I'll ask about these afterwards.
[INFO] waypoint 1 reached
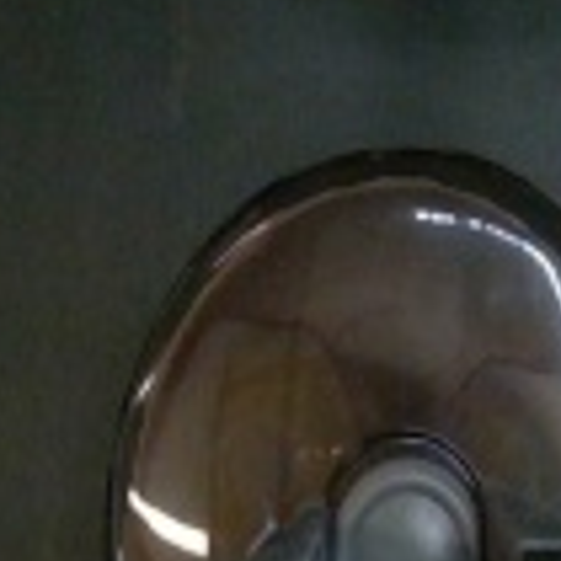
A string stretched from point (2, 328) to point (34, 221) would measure 26 mm.
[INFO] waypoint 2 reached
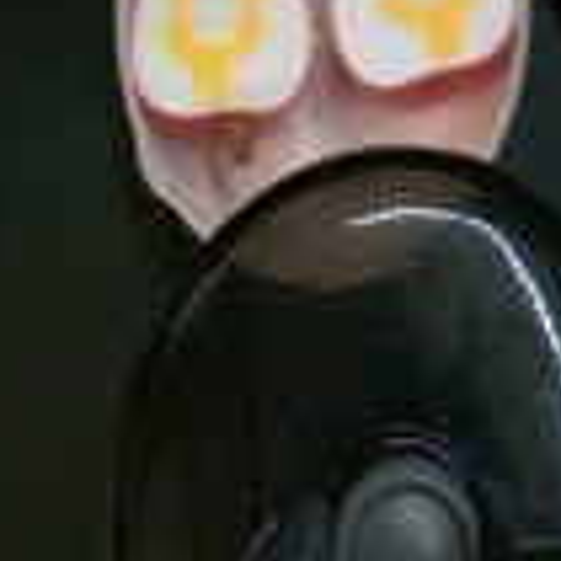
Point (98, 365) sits 291 mm from the camera.
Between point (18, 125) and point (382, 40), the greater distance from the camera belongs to point (18, 125).
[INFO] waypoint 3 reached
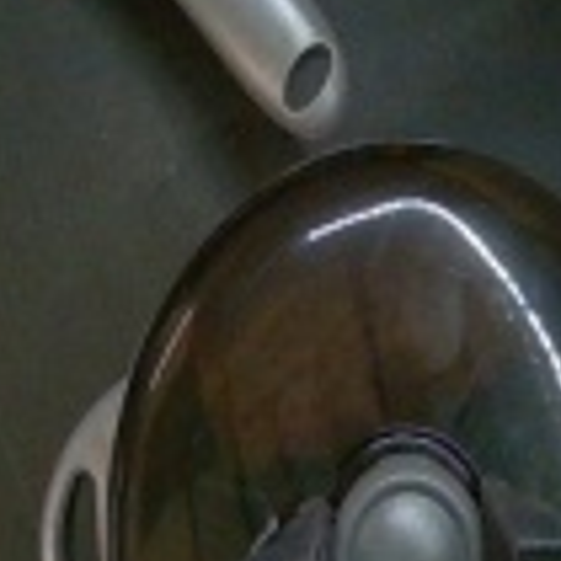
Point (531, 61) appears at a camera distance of 219 mm.
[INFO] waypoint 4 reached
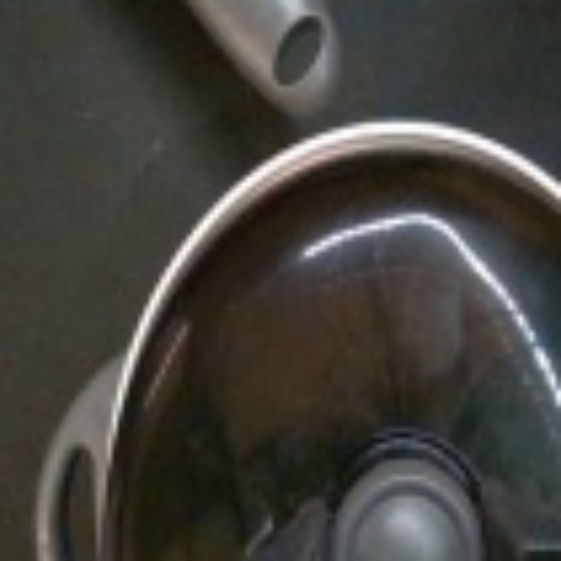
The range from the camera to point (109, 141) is 229 mm.
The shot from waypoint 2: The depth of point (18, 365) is 299 mm.
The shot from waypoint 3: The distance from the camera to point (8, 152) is 240 mm.
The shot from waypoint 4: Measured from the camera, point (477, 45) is 214 mm away.
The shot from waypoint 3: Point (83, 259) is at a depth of 235 mm.
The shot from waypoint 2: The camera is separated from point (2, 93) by 312 mm.
